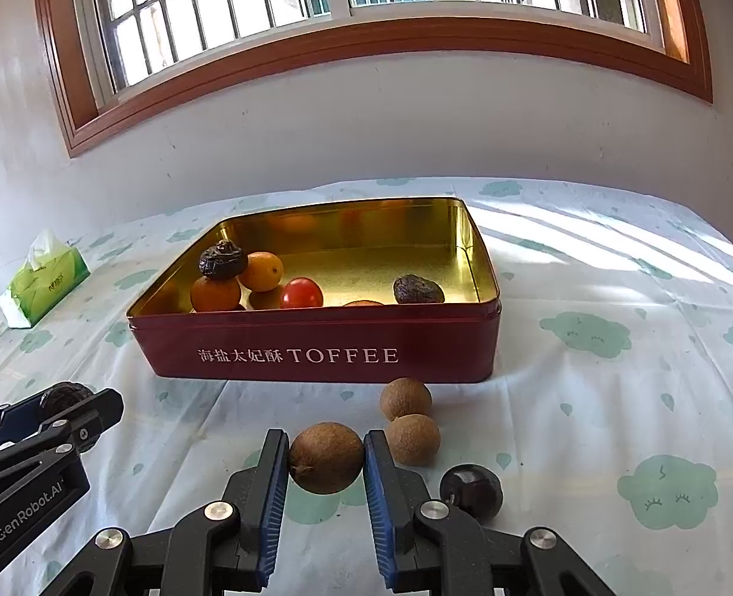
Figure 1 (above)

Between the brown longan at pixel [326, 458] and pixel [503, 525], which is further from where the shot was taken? pixel [503, 525]
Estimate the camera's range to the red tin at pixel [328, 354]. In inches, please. 7.7
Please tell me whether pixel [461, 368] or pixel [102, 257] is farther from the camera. pixel [102, 257]
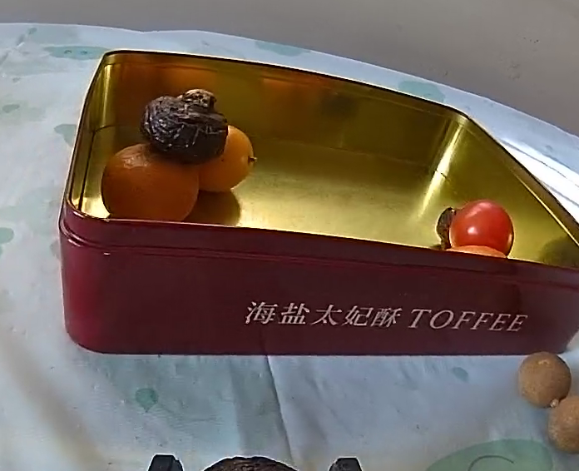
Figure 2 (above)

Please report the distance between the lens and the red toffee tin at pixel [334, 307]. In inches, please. 6.6
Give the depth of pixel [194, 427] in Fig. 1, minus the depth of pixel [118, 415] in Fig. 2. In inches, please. 1.8
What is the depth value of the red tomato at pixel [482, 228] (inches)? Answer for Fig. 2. 8.7
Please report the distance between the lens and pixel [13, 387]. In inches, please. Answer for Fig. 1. 9.2
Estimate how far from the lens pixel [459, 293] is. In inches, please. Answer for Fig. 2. 7.1
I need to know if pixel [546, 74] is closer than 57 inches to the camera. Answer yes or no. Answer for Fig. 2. yes
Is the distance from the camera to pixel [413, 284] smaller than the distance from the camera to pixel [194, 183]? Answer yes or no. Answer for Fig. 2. yes
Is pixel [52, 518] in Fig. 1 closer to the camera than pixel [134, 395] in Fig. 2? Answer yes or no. yes
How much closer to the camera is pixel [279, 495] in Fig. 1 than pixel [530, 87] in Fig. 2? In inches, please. 25.5
